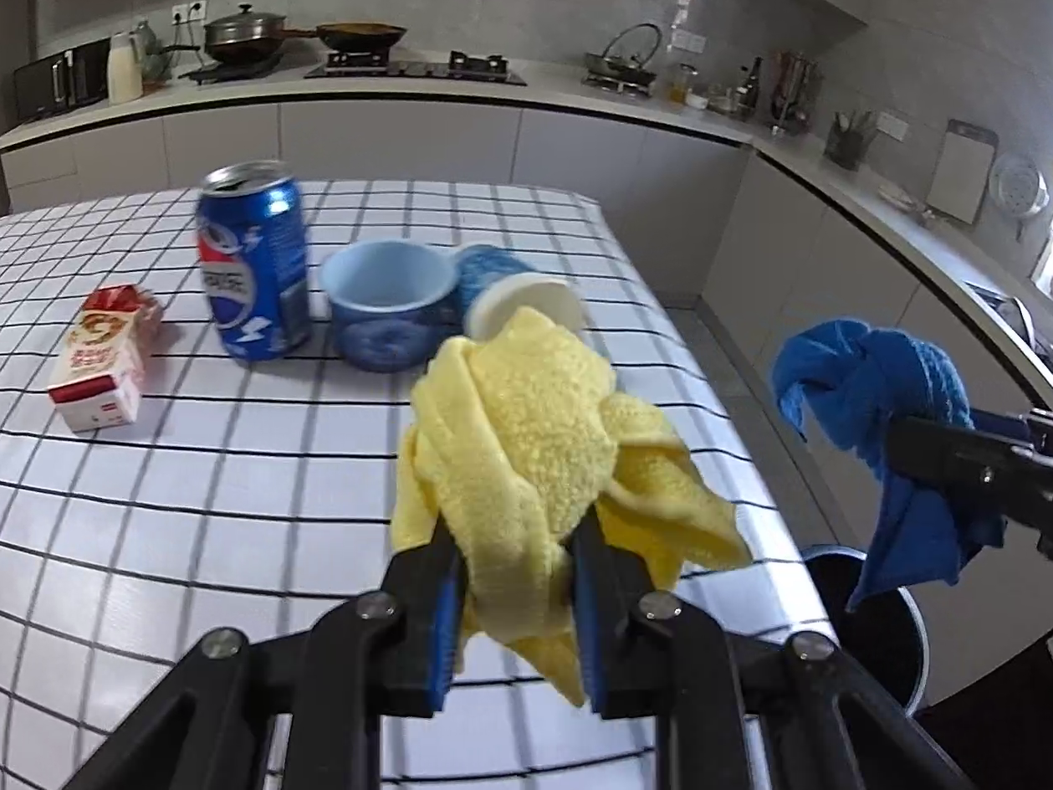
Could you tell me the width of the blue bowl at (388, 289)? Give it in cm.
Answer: 6.7
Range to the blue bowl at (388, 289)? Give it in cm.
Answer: 31.7
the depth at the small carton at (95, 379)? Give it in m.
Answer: 0.210
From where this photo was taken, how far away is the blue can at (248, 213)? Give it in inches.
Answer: 8.9
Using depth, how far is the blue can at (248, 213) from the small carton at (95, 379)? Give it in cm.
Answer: 12.6
